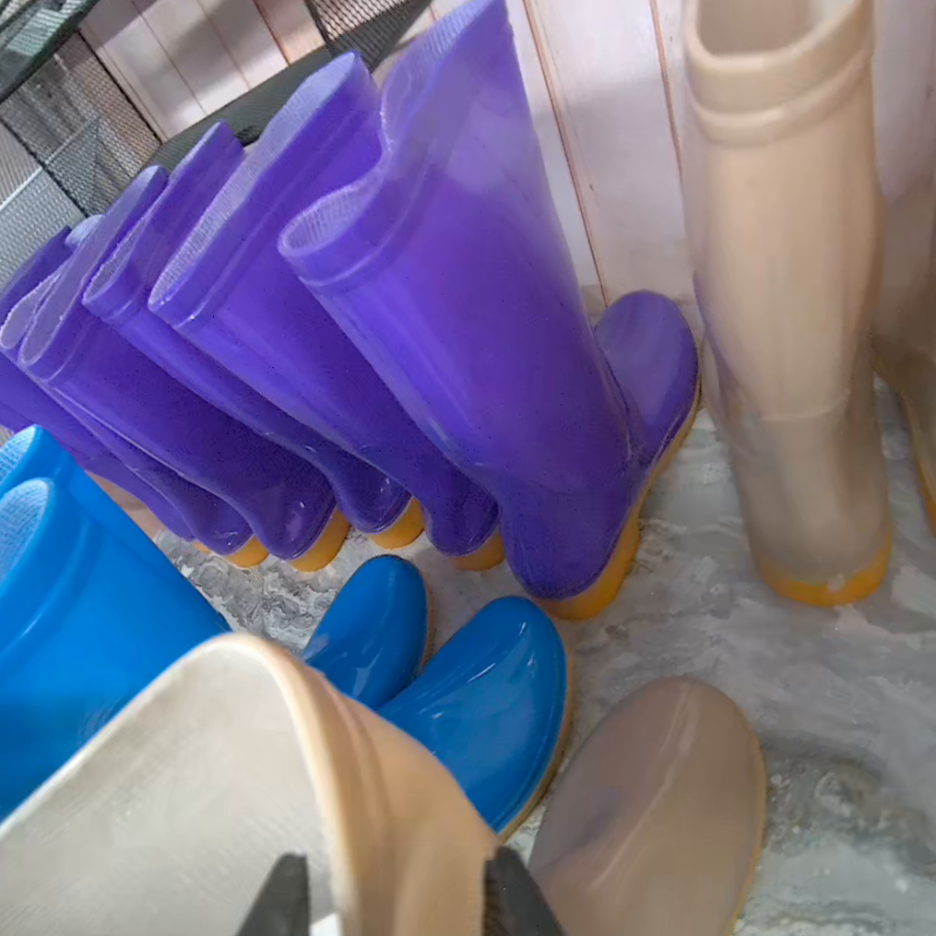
If both were the same real size, which would look smaller in the photo: the end purple boot at (429,253) or the beige rain boot at (779,134)?
The end purple boot
If the camera swivels sideways, in which direction, right or left, does the beige rain boot at (779,134) get centred before it is lost?
Right
For the beige rain boot at (779,134) to have a larger x coordinate than the end purple boot at (429,253), which way must the x-axis increase across the image: right or left?
Right
